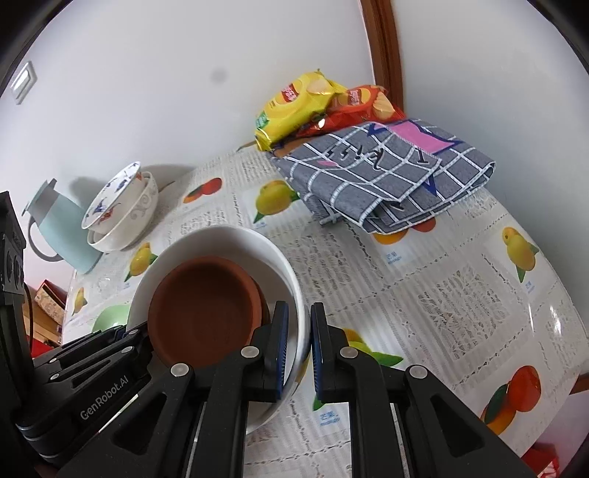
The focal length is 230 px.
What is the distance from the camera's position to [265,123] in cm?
35.0

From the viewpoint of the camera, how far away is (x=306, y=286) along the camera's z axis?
0.756 ft

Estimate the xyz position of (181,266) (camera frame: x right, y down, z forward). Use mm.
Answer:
(-71, 9, 124)

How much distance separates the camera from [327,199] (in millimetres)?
227

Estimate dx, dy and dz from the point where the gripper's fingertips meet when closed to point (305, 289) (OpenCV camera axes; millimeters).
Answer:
(5, 3, 100)

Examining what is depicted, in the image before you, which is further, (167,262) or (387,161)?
(387,161)

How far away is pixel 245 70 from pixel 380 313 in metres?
0.498

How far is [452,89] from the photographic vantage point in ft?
0.943

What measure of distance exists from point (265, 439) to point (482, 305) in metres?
0.240

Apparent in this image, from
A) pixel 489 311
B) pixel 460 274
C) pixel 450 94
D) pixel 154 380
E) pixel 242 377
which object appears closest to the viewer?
pixel 242 377

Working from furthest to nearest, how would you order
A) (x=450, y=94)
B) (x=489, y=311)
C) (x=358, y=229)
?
(x=450, y=94)
(x=358, y=229)
(x=489, y=311)

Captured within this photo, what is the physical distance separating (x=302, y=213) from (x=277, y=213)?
36 mm

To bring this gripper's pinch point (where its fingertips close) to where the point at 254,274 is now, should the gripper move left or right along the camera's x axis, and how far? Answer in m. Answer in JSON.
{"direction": "left", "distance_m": 0.027}

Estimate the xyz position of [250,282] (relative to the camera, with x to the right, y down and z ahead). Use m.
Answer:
(-0.025, 0.017, 0.115)

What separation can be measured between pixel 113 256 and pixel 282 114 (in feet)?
1.433

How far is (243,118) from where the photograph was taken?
0.430 m

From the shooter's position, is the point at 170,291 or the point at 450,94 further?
the point at 450,94

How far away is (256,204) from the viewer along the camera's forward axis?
32.0cm

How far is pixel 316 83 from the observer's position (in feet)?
0.994

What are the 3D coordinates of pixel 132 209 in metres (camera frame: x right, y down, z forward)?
(-0.280, -0.070, 0.301)

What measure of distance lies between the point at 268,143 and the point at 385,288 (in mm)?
313

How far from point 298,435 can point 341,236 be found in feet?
0.690

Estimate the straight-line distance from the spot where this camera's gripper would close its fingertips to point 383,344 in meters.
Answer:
0.101

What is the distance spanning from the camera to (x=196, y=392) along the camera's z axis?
61mm

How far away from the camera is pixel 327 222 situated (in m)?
0.254

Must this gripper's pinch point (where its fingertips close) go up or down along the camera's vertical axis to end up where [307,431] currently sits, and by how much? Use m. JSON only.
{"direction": "down", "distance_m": 0.117}

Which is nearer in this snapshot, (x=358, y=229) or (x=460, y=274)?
(x=460, y=274)
